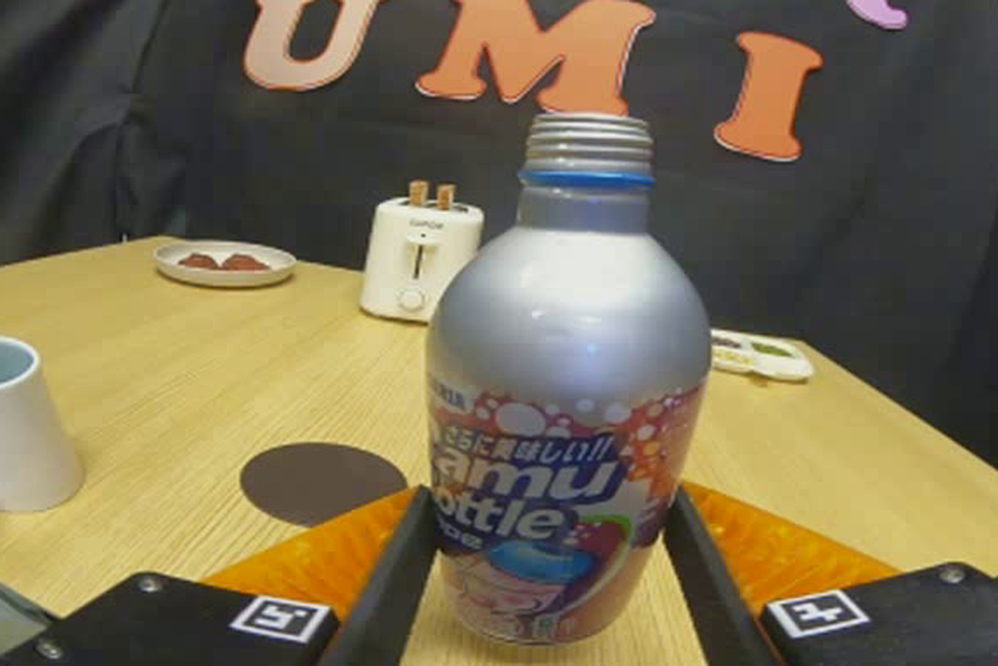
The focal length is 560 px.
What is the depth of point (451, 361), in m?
0.115
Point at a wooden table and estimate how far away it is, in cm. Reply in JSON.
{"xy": [172, 378], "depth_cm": 35.8}
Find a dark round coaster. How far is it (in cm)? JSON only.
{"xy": [324, 484], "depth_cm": 27.7}
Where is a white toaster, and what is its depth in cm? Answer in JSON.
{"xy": [420, 257], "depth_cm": 62.7}
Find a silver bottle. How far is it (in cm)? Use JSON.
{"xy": [567, 378], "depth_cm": 10.6}
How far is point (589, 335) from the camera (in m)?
0.106
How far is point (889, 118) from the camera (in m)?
0.729
